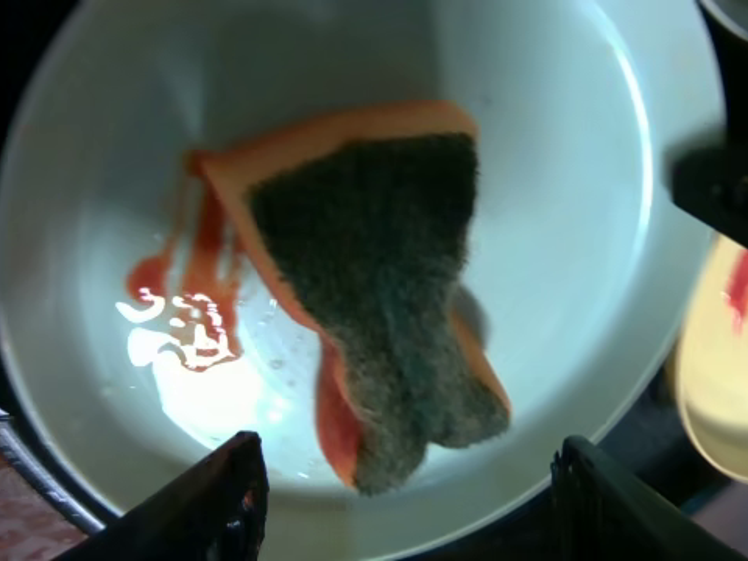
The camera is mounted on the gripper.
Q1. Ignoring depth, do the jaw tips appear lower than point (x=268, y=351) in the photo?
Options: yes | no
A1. yes

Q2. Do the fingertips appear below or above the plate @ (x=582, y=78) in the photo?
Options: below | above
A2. below

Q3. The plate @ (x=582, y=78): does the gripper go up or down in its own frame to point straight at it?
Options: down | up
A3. up

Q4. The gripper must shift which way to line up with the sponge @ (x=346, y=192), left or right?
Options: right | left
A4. left

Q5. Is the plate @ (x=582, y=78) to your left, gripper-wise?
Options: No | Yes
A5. No

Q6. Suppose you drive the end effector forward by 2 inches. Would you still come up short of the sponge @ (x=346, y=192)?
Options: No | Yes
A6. No

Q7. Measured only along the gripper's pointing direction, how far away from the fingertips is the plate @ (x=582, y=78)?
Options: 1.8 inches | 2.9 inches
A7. 2.9 inches

